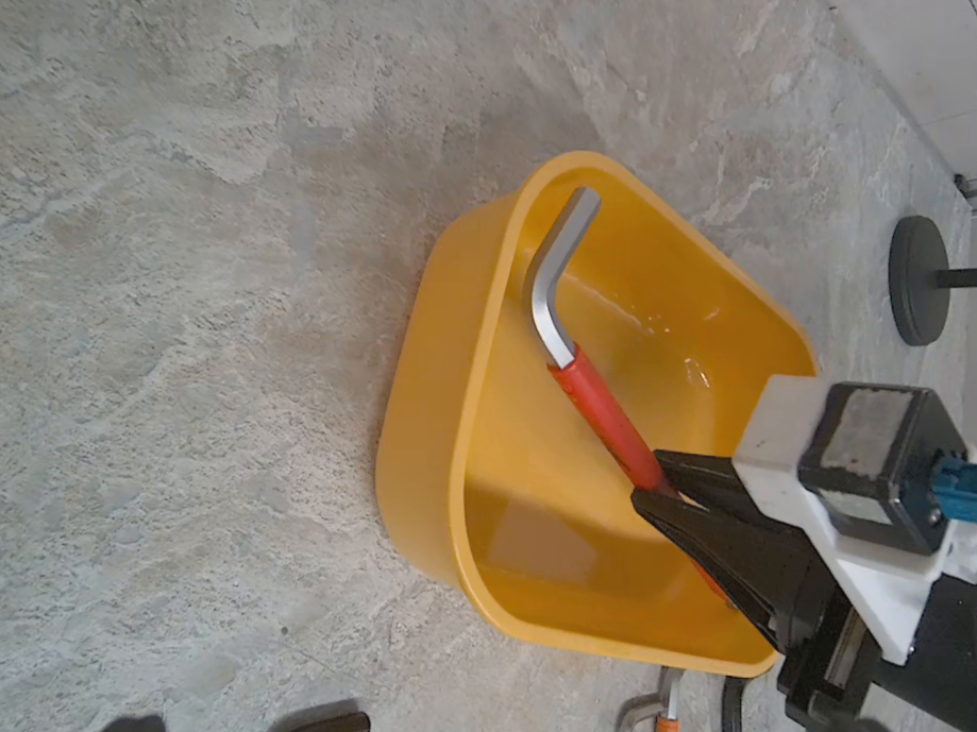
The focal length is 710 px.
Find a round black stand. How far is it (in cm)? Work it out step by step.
Position in the image: (914, 247)
Edges: (919, 216), (919, 345)
Apparent size = 345 - 216 = 129 px
True size ≈ 10.9 cm
Distance from the camera = focal length * true size / apparent size = 710 * 10.9 / 129 = 60.0 cm
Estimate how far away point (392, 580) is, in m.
0.269
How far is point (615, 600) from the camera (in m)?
0.342
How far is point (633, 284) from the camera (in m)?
0.338
